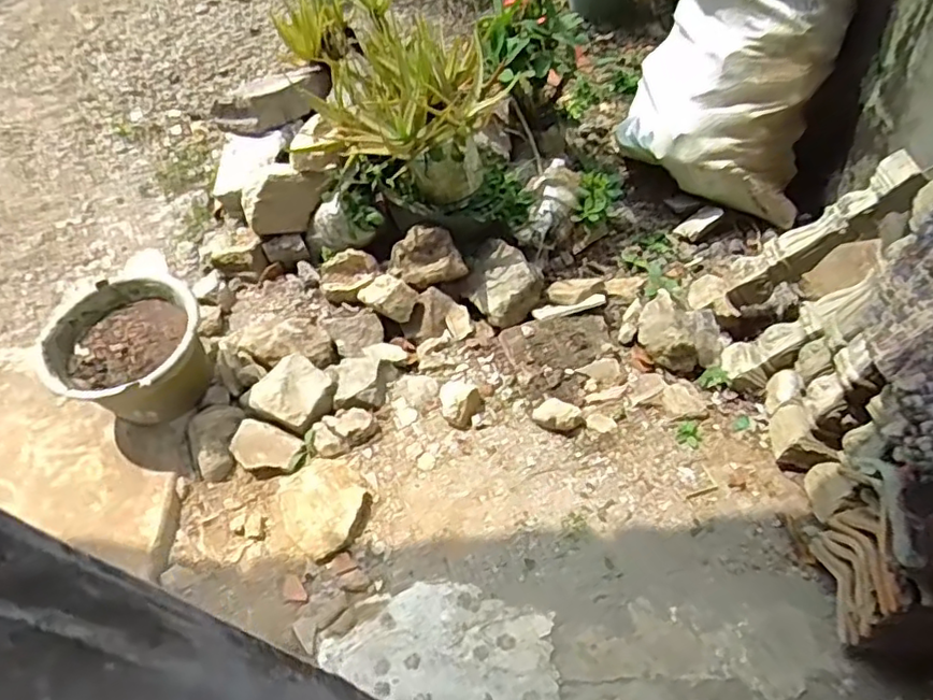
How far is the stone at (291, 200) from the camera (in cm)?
162.5
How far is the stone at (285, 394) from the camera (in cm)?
137.1
